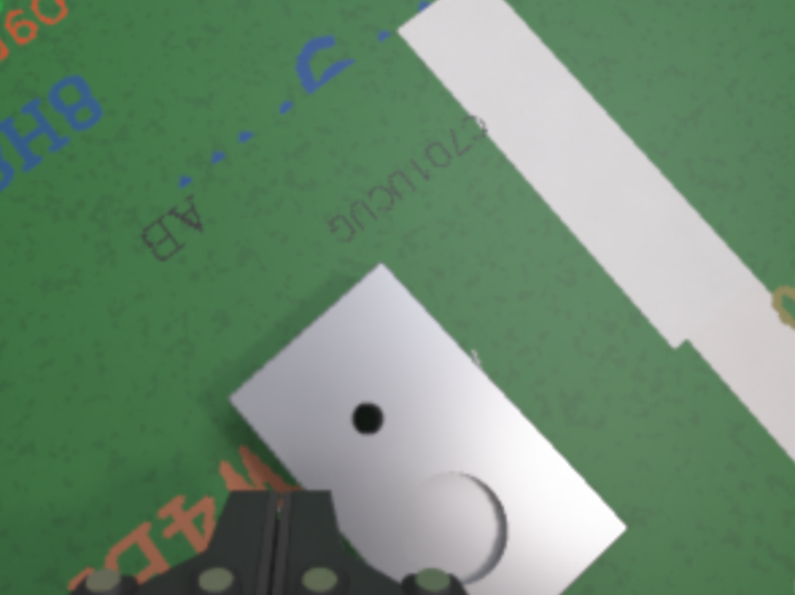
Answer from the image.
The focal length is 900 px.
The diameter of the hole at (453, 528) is 2 centimeters.
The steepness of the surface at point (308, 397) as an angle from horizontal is 0°.
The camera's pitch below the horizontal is 81°.
